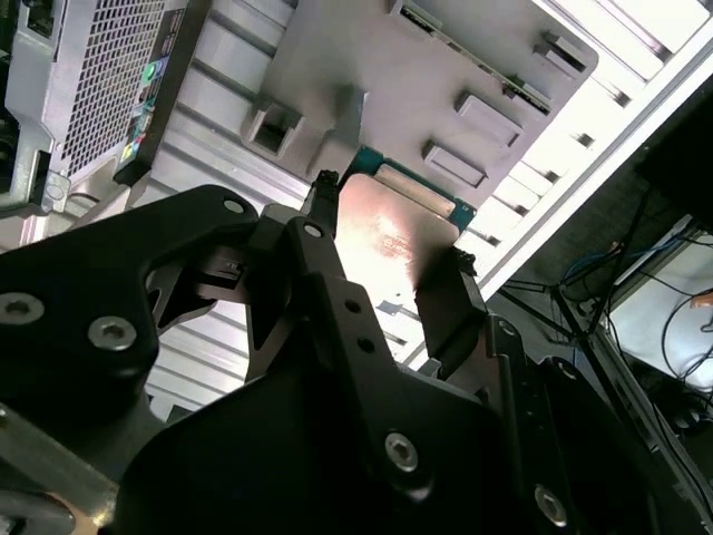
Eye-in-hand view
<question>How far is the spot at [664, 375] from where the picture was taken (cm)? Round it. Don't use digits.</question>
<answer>one hundred fifty-eight centimetres</answer>
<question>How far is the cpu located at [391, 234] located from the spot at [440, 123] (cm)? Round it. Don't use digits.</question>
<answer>twenty-five centimetres</answer>
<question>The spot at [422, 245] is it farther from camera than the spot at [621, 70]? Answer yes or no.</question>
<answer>no</answer>
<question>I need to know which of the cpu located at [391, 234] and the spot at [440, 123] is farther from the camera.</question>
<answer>the spot at [440, 123]</answer>
